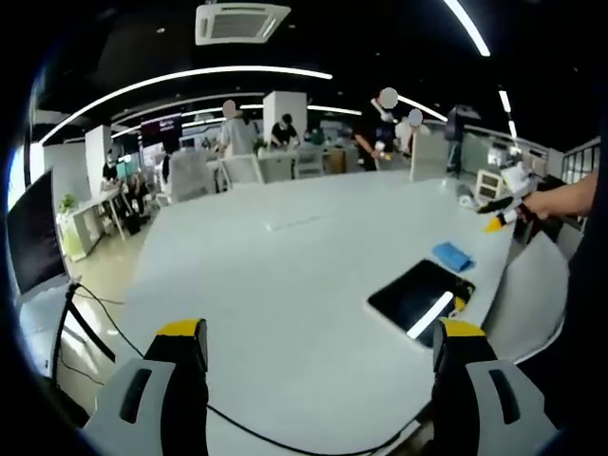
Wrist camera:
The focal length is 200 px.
Query: What's the z-distance of the table at pixel (286,275) from the camera?
A: 0.2 m B: 0.4 m
Result: B
Query: Is the cloth at pixel (452,255) farther from the camera than the surface at (146,174), or is it the other way around?
A: the surface at (146,174) B: the cloth at pixel (452,255)
Result: A
Query: How much larger is the depth of the surface at (176,194) than that of the surface at (291,343)?
A: 0.2 m B: 1.4 m C: 0.7 m D: 0.3 m
Result: B
Query: In this picture, how far from the camera is the surface at (322,146)?
A: 3.5 m B: 1.9 m C: 6.4 m D: 1.1 m
Result: A
Query: Which one is deeper in the image, the surface at (452,118) or the surface at (287,106)?
A: the surface at (452,118) B: the surface at (287,106)
Result: B
Query: What depth does the camera see the surface at (442,240) at?
A: 0.5 m B: 1.5 m C: 0.9 m D: 0.3 m
Result: A
Query: how far is the cloth at pixel (452,255) from the surface at (291,343) in real life
A: 0.4 m B: 0.2 m
Result: A
Query: how far away is the surface at (176,194) from the table at pixel (286,275)
A: 1.9 m B: 3.1 m
Result: A
